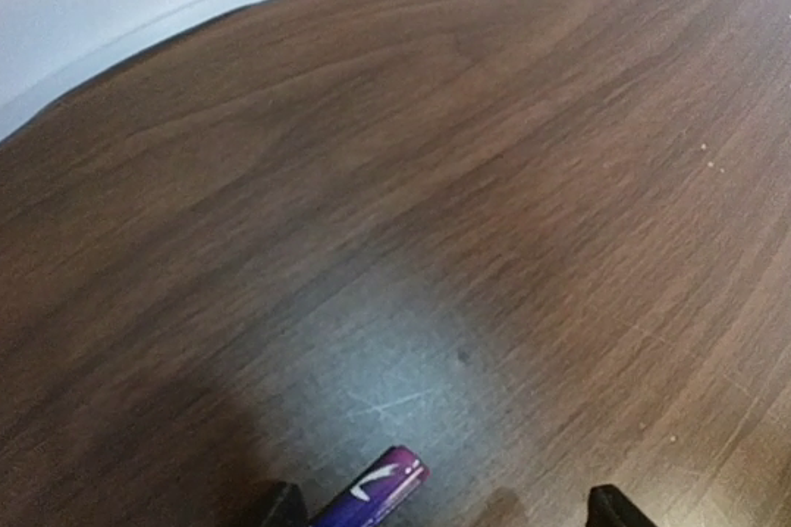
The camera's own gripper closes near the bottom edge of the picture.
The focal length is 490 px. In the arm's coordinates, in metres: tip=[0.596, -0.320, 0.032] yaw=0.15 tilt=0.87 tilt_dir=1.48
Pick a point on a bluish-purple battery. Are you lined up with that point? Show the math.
Bluish-purple battery: pixel (364, 511)
Going straight down, the gripper lands at: (422, 503)
Gap right in the picture: about -0.014 m
Gap up in the picture: about -0.001 m
Picture right, in the arm's axes = (cos(yaw), sin(yaw)) = (cos(0.15), sin(0.15)) = (0.989, 0.149)
Picture up, in the arm's axes = (-sin(yaw), cos(yaw)) = (-0.149, 0.989)
Move = gap right * picture right + gap up * picture up = -0.014 * (0.989, 0.149) + (-0.001) * (-0.149, 0.989) = (-0.014, -0.003) m
New position = tip + move = (0.596, -0.320) + (-0.014, -0.003) = (0.582, -0.323) m
Length of the move = sqrt((-0.014)^2 + (-0.003)^2) = 0.014 m
Lined up (within 0.02 m)? 0.014 < 0.02, so yes
